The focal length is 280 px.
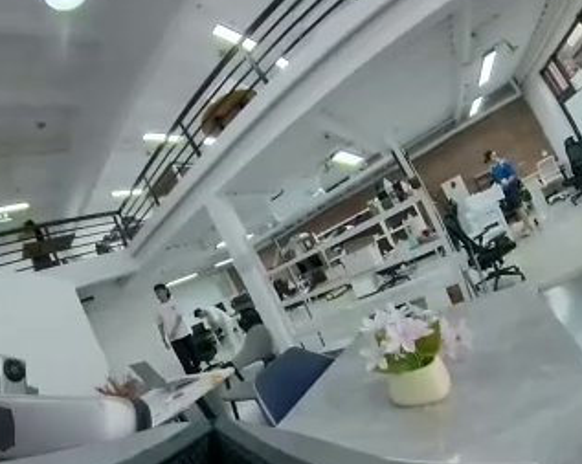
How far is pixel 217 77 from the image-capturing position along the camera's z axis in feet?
12.062

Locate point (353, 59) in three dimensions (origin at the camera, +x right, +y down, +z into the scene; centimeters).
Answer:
(62.0, -157.8, 251.1)

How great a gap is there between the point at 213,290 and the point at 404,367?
8044mm

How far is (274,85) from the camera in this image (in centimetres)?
279.7

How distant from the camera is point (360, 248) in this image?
2.863m

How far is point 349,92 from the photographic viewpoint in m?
3.291

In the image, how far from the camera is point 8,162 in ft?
13.843

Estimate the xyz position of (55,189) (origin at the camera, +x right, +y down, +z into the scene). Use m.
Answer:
(-6.182, -1.460, 5.929)

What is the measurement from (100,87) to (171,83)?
144.0 cm

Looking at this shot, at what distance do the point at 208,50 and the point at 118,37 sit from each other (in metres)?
1.746

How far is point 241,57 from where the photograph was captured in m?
3.549

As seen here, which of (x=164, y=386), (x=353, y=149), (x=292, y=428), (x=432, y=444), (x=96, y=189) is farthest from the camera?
(x=96, y=189)

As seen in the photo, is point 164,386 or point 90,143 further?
point 90,143

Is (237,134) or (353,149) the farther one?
(353,149)

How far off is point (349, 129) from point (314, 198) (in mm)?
1825

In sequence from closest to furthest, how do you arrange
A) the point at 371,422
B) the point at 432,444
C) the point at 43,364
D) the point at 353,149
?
1. the point at 432,444
2. the point at 371,422
3. the point at 43,364
4. the point at 353,149

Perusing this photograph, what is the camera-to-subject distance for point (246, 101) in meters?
3.622

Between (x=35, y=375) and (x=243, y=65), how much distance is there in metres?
4.334

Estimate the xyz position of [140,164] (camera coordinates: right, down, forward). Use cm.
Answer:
(-397.3, -201.0, 692.3)

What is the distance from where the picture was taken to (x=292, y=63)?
265.2cm

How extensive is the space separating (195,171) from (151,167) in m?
1.960

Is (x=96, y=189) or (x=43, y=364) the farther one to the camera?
(x=96, y=189)

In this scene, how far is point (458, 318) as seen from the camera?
0.838 metres
